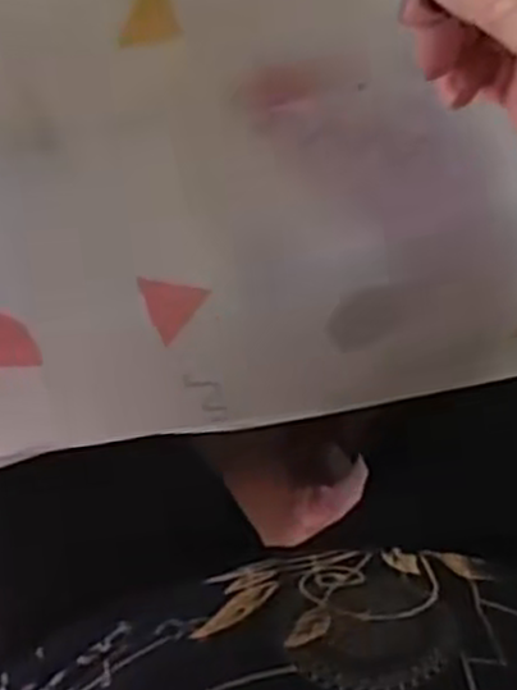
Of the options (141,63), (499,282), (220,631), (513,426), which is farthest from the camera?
(513,426)

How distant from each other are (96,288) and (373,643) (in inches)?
6.52

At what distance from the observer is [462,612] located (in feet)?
1.107

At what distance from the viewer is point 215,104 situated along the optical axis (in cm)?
37.7

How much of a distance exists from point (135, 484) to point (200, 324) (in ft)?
0.610

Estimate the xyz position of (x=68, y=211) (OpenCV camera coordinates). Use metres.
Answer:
(-0.071, -0.049, 0.367)

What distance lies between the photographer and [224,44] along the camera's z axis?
0.378 m

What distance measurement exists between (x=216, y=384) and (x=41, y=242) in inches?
3.42

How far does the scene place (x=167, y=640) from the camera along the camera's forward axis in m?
0.341

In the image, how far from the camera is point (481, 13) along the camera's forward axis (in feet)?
0.931

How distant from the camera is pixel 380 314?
1.267 feet

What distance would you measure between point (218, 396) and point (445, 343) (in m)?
0.105

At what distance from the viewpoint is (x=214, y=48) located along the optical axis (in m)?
0.378

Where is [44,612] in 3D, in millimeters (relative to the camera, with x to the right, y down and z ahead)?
(-118, 147, 516)

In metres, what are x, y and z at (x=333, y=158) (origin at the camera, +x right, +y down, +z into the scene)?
(0.028, -0.070, 0.375)

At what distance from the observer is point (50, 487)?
20.68 inches

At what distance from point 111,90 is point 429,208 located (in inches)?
5.16

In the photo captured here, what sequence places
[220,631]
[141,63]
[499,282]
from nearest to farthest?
[220,631]
[141,63]
[499,282]

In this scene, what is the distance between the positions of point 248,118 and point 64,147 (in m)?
0.070

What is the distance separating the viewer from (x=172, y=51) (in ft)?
1.234

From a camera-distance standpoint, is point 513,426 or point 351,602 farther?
point 513,426

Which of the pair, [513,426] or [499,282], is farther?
[513,426]

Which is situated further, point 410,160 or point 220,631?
point 410,160
